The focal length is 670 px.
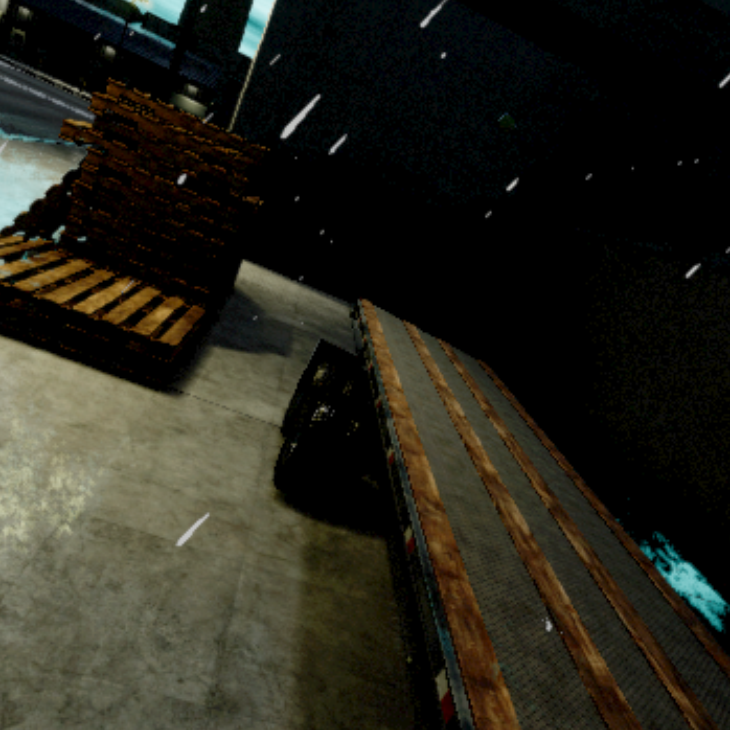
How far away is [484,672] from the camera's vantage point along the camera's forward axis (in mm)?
2317

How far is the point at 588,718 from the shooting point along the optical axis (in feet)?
7.86

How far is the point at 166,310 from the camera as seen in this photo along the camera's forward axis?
26.8 ft

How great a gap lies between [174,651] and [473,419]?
3.16m

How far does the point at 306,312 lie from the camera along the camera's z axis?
14.0 metres

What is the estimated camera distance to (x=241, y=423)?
289 inches

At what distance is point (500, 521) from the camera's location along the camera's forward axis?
3863 millimetres

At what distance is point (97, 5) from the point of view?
80.3 m

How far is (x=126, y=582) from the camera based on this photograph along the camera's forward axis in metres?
4.26

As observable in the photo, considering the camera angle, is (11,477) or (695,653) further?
(11,477)

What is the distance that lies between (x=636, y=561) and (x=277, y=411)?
471 cm

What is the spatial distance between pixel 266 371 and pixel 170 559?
484 centimetres

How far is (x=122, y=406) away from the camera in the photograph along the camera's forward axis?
6572 mm

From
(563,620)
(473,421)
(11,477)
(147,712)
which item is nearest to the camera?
(563,620)

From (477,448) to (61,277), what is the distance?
528 centimetres

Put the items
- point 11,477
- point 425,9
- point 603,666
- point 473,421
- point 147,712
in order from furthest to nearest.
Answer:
point 425,9 → point 473,421 → point 11,477 → point 147,712 → point 603,666

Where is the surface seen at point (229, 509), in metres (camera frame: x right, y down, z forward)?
(-1.11, 1.21, 5.57)

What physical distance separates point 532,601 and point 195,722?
73.2 inches

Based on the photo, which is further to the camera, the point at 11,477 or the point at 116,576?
the point at 11,477

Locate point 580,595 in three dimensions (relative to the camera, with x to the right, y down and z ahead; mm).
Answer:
(1146, 1226, 3440)

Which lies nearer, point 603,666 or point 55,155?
point 603,666

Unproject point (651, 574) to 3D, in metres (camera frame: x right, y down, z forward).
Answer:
(1.93, 1.41, 4.33)

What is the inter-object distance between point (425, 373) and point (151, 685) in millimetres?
3960
